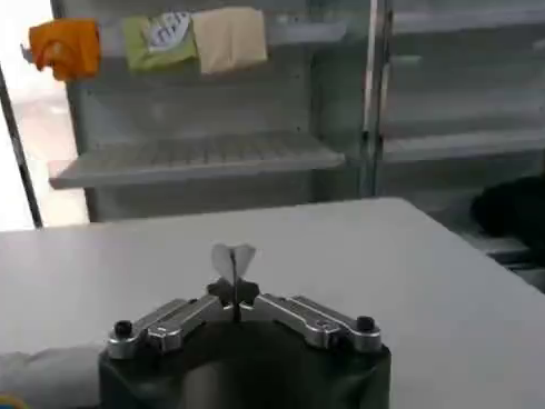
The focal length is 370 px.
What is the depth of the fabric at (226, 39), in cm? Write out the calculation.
Physical size ≈ 18.7 cm
Opposite edges: (197, 44), (265, 33)
Size in the image = √((265 - 197)² + (44 - 33)²) = 69 px
Distance = focal length · physical size / size in the image = 370 · 18.7 / 69 = 100.3 cm
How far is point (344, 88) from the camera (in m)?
1.101
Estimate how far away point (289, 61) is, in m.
1.368
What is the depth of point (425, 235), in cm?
47.9
